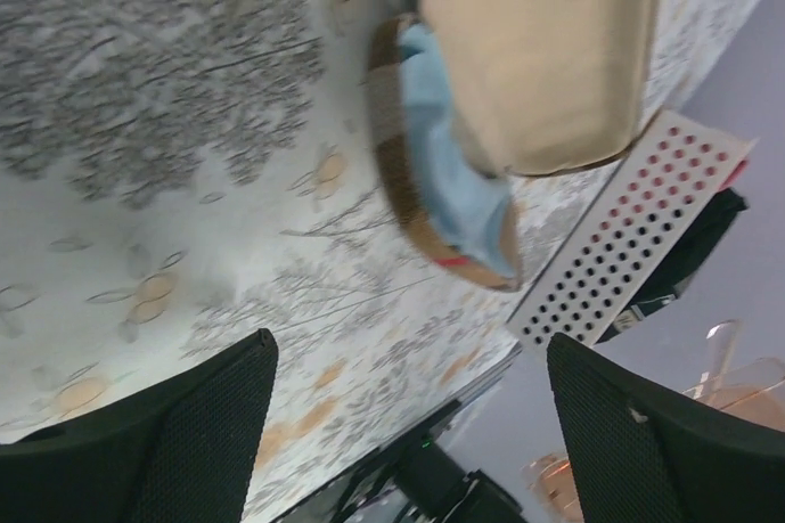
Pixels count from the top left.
The axial distance from the jaws to the white perforated basket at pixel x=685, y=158 is 29.0 cm.
With respect to the gripper tips, the lateral displacement of the white perforated basket is 24.4 cm right.
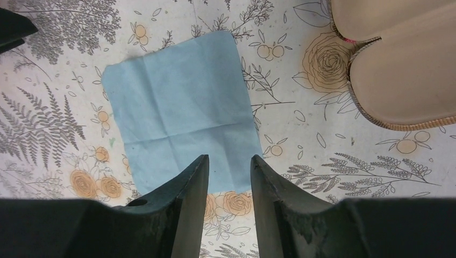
The axial distance from the jaws to the small blue cloth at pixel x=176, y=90 is 7.3 cm.
With respect to the gripper tips, the lateral displacement of the small blue cloth is 4.5 cm left.
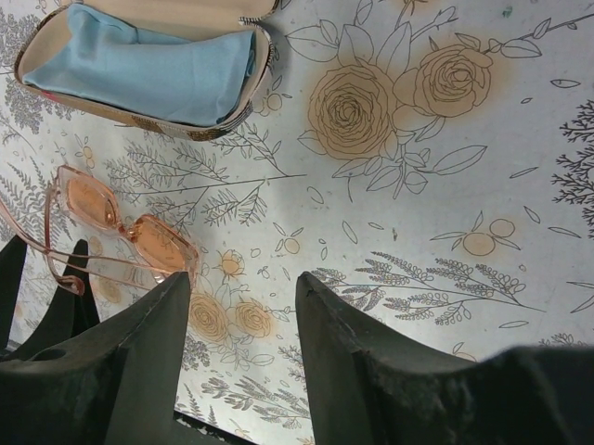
The axial distance from the jaws to the blue cloth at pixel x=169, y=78 is 9.6 cm.
With respect to the gripper tips, the lateral displacement of the brown case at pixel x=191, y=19 is 2.6 cm left.
